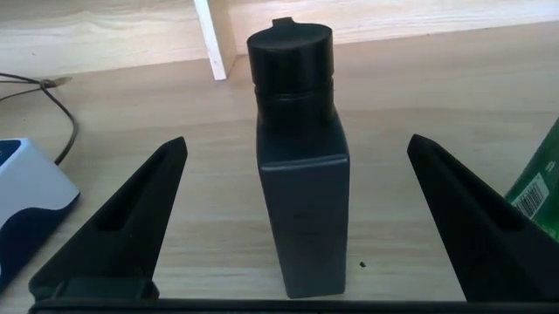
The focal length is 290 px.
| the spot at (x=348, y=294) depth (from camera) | 17.5 centimetres |
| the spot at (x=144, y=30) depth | 49.4 centimetres |
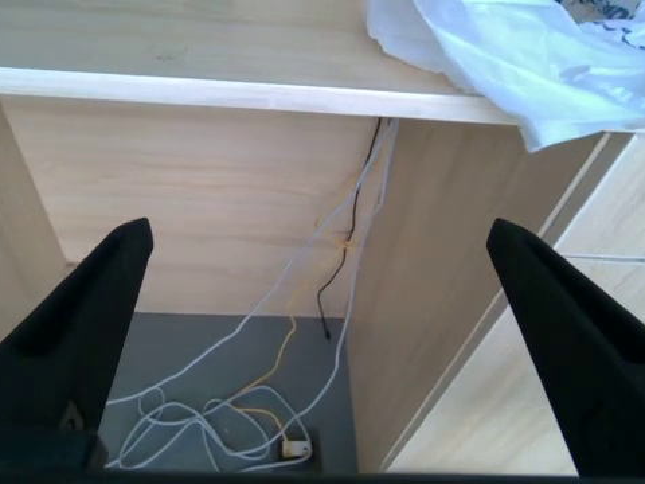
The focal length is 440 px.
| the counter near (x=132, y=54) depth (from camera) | 29.0 centimetres |
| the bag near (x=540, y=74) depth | 26.6 centimetres |
